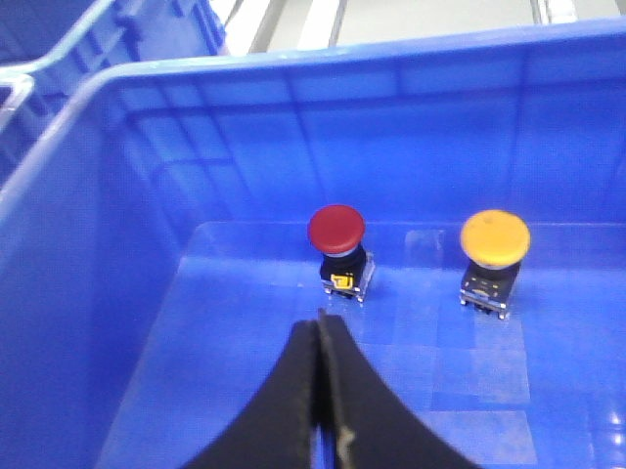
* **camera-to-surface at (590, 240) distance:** 13.1 inches.
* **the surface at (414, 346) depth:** 12.5 inches.
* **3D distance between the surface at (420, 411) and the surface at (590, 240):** 6.6 inches.
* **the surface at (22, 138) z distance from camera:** 12.8 inches.
